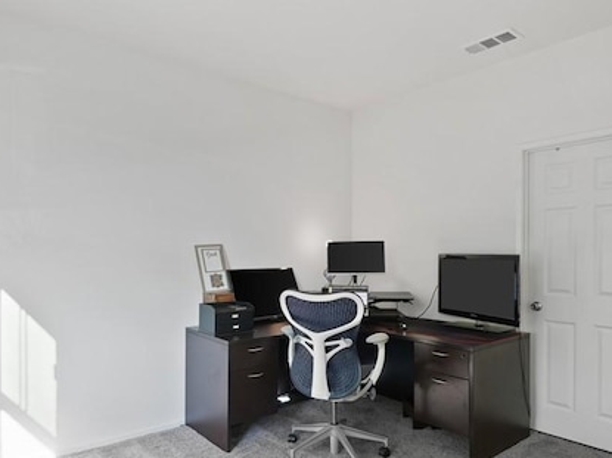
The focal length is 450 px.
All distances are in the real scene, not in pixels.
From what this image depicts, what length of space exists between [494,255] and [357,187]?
1845mm

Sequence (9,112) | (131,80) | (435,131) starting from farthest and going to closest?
(435,131)
(131,80)
(9,112)

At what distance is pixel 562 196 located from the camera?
352 centimetres

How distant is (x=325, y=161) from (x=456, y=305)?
77.5 inches

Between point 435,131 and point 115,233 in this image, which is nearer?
point 115,233

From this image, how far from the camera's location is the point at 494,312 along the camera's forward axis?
3344 millimetres

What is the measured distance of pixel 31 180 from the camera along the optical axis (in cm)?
280

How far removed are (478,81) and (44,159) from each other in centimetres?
339

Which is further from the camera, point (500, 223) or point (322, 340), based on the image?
point (500, 223)

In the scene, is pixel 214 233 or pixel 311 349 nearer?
pixel 311 349

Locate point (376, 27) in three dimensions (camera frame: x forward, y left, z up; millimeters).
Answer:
(3166, -457, 1339)

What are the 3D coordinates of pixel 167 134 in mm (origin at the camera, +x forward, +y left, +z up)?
(3495, 1087, 729)

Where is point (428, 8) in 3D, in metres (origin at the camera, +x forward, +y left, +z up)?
(2.94, -0.73, 1.35)

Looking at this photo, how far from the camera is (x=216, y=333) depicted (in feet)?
10.2

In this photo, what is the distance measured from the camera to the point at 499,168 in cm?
381

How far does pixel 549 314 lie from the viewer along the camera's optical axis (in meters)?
3.53

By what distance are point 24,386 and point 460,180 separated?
3659 millimetres

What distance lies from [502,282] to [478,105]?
1526 mm

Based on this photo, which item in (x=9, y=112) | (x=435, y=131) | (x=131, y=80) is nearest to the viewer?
(x=9, y=112)

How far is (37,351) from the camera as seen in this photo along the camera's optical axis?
108 inches

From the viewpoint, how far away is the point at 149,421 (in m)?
3.23

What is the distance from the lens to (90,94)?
3115 mm

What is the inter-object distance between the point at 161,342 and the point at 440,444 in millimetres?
2144
